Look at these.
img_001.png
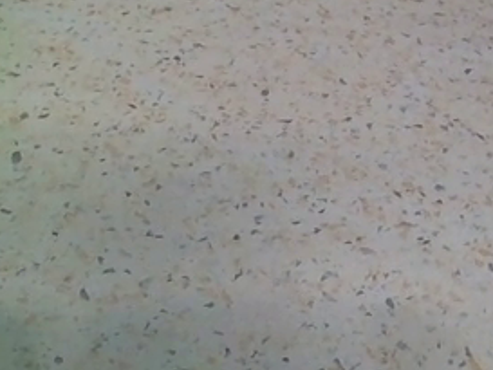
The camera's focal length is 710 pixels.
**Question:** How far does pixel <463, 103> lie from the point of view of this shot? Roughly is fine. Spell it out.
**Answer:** twenty-eight centimetres

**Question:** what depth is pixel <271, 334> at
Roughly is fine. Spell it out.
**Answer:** twenty centimetres

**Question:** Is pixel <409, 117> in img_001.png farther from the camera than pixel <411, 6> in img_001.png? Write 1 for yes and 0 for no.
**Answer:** 0

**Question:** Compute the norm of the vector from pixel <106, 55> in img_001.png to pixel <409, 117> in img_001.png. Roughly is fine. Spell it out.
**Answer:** twelve centimetres

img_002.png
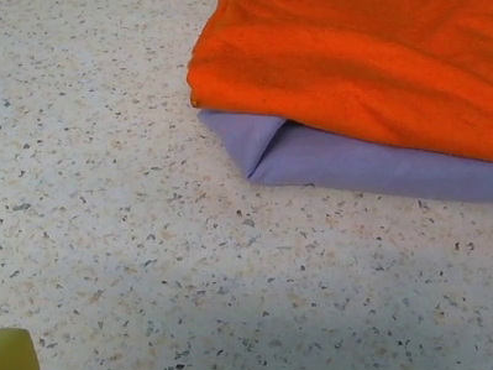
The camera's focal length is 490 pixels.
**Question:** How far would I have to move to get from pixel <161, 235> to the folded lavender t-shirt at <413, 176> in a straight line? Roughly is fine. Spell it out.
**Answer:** twelve centimetres

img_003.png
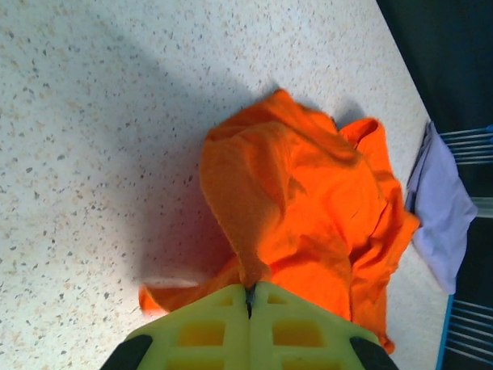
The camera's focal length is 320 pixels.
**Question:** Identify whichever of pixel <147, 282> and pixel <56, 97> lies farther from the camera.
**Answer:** pixel <147, 282>

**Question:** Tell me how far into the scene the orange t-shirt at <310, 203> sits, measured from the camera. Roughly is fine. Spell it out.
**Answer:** thirty-one centimetres

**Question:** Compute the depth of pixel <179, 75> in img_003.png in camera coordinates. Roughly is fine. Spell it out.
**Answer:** twenty-five centimetres

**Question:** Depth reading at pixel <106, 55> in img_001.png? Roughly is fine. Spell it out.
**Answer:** twenty-seven centimetres

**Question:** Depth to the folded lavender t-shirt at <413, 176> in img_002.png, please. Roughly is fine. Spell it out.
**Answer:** twenty-two centimetres

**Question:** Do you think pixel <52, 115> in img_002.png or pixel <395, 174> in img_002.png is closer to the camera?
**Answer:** pixel <395, 174> in img_002.png

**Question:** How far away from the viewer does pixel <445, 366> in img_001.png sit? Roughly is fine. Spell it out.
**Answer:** twenty centimetres

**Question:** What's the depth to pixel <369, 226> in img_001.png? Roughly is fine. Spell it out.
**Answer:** twenty-three centimetres

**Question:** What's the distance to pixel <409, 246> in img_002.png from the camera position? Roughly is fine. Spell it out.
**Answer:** twenty-one centimetres

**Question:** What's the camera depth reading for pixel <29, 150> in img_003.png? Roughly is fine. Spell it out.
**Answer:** eighteen centimetres

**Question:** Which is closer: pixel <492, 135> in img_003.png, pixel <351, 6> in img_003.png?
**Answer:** pixel <351, 6> in img_003.png

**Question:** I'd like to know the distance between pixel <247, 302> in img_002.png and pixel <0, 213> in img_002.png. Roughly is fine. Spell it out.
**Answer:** twelve centimetres

